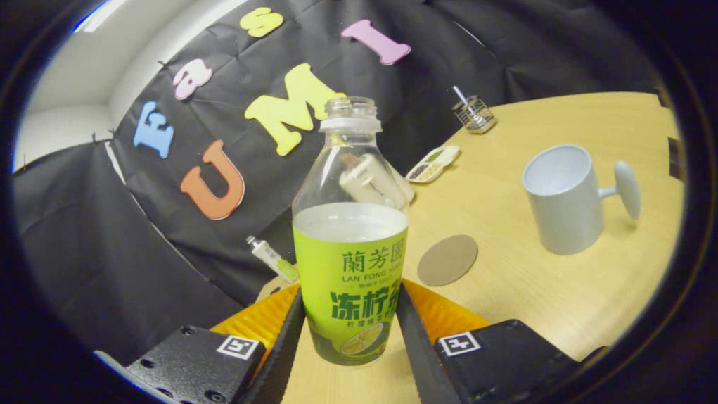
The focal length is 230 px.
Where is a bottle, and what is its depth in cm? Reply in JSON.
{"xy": [349, 206], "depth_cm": 10.2}
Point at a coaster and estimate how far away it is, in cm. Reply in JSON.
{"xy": [446, 262], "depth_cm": 27.9}
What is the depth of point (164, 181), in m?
0.80
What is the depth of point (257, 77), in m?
0.74
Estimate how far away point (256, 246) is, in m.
0.55
